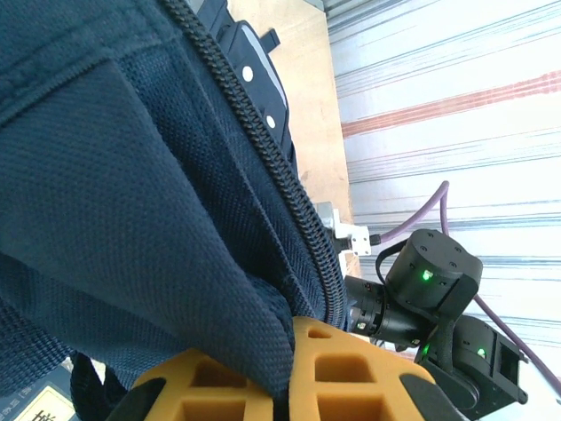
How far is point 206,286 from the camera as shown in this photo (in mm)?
59

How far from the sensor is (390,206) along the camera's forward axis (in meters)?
0.738

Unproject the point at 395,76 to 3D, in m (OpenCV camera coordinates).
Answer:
(0.229, -0.266, 0.687)

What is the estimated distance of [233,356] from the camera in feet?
0.200

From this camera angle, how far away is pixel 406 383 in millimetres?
61

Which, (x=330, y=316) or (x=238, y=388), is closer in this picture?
(x=238, y=388)

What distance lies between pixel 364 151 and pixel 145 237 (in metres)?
0.735

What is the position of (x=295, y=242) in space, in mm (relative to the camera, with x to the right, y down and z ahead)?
(4, 8, 84)

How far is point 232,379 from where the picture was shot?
0.067m

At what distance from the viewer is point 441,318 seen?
0.320m

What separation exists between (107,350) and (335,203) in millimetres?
602

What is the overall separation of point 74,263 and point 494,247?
72.2 cm

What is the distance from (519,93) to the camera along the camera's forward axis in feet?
1.887

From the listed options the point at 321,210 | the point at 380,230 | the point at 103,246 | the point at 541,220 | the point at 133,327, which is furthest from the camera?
the point at 380,230

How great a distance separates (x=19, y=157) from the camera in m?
0.054

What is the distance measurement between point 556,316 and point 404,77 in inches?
20.00

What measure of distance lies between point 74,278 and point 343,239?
265mm

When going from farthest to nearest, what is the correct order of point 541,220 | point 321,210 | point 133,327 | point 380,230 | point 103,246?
point 380,230 → point 541,220 → point 321,210 → point 133,327 → point 103,246

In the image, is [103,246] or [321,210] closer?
[103,246]

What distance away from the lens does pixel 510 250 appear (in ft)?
2.041

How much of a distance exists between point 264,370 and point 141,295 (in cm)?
2.6

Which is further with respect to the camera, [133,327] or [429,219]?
[429,219]

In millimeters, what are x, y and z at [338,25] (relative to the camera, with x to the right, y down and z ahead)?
(125, -396, 733)
